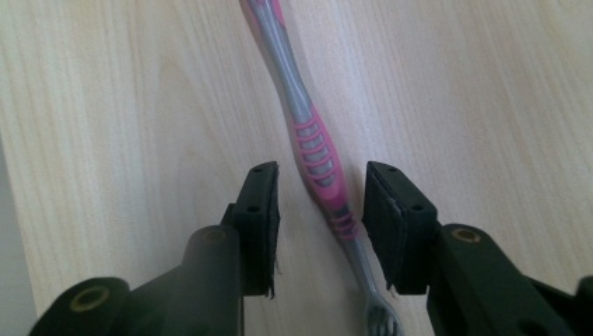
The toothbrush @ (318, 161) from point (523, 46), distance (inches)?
3.9
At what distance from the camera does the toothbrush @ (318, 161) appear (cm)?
11.3
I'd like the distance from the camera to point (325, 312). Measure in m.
0.119
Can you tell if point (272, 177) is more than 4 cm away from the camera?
Yes
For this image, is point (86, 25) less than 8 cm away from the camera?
No
